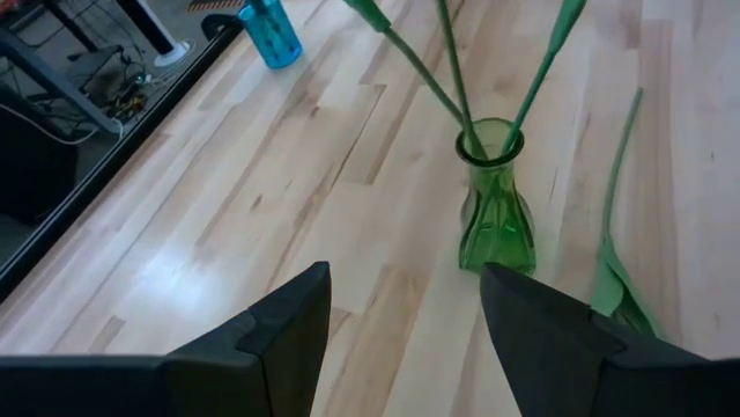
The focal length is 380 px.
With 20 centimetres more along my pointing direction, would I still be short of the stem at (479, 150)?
No
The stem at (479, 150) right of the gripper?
Yes
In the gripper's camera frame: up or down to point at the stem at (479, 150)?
Up
